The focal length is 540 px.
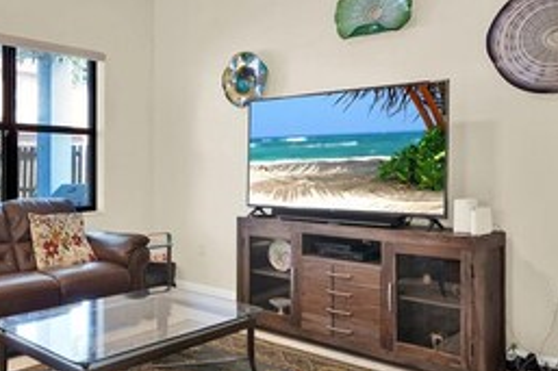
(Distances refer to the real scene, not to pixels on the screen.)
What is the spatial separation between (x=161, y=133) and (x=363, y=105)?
2.16 metres

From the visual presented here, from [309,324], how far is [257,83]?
1.85 metres

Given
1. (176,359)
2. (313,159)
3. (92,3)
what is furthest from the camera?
(92,3)

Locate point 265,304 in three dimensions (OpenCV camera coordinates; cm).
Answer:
(-14, 81, 382)

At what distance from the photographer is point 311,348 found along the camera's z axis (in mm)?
3531

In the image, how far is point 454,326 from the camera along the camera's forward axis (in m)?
3.16

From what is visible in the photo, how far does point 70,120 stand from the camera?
4443mm

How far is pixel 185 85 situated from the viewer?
4756mm

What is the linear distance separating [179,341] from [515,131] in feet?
7.30

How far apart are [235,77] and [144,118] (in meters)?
1.09

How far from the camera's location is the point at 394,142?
3.38m

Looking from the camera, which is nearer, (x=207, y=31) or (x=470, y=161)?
(x=470, y=161)

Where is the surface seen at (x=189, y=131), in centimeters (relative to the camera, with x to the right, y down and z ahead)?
(-83, -48, 472)

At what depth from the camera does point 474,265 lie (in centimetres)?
302

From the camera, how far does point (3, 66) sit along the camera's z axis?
3.86 m

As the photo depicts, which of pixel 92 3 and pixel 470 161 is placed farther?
pixel 92 3

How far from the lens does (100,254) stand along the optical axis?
3.69 m

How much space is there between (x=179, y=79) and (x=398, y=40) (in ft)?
6.51

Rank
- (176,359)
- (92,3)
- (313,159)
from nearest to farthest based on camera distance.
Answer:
1. (176,359)
2. (313,159)
3. (92,3)

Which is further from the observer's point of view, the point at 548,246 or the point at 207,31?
the point at 207,31

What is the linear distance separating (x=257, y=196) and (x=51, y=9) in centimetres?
224

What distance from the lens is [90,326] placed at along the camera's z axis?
2.39 metres

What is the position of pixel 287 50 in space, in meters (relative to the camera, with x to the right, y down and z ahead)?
(0.01, -1.02, 4.17)
